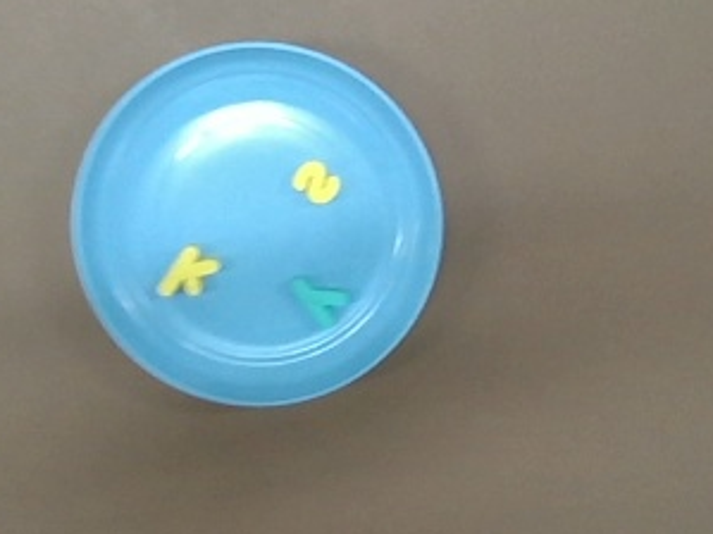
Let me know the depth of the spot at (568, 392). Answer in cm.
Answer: 55.7 cm.
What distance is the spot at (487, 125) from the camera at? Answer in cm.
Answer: 52.5 cm.
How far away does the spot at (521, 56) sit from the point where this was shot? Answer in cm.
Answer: 52.1 cm.
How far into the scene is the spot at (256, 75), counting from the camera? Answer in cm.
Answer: 49.2 cm.
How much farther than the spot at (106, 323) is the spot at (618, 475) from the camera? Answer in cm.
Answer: 7.7 cm.
